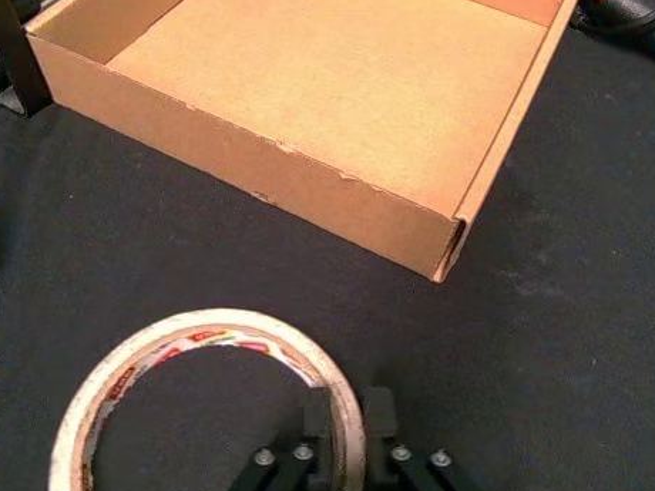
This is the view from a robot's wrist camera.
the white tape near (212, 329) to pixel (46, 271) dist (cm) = 7.1
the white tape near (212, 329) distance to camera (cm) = 19.4
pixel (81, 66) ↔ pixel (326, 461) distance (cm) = 18.2
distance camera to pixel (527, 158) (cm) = 25.9
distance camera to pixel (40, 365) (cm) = 18.9
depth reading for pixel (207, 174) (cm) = 24.1
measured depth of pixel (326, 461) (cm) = 15.2
